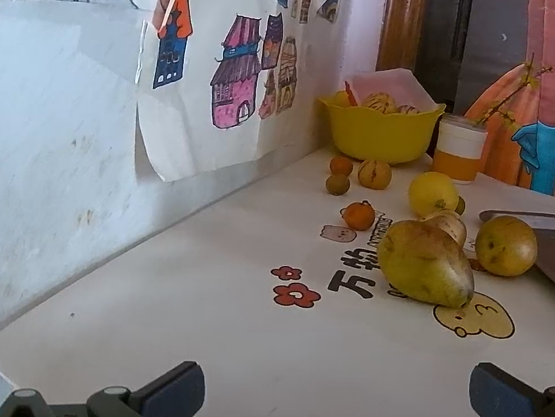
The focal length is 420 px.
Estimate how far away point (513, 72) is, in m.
0.854
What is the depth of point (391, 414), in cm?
18.5
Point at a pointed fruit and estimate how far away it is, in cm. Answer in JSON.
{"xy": [426, 263], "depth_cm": 25.9}
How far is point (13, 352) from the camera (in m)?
0.160
